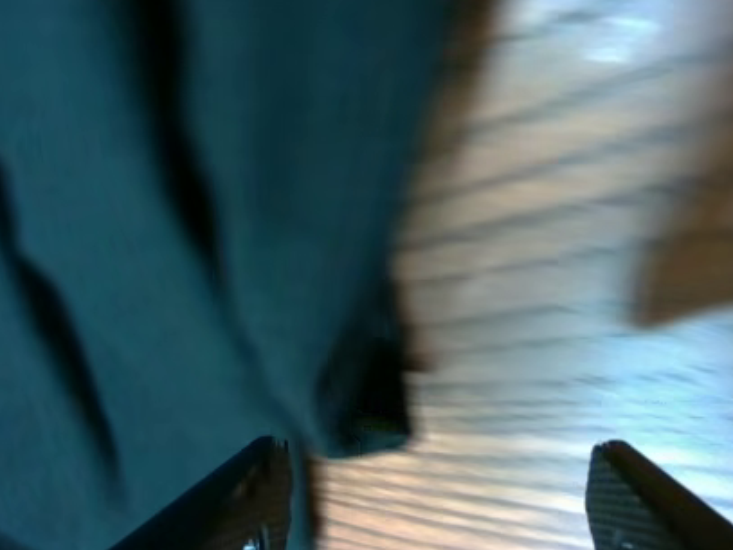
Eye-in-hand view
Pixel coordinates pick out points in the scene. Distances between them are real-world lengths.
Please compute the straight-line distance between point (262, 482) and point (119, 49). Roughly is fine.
About 9 cm, straight-line.
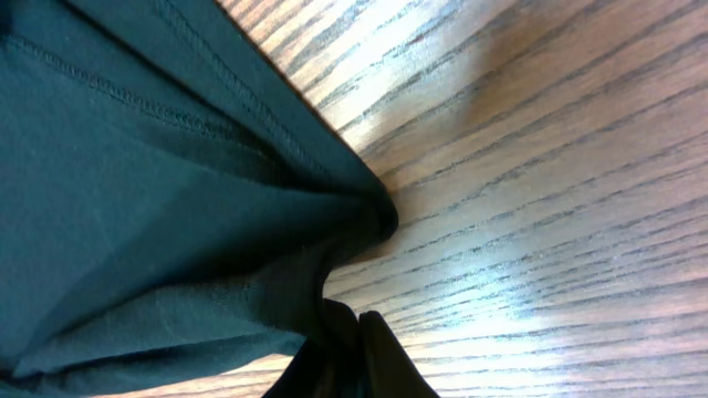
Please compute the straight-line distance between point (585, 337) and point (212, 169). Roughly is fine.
About 15 cm, straight-line.
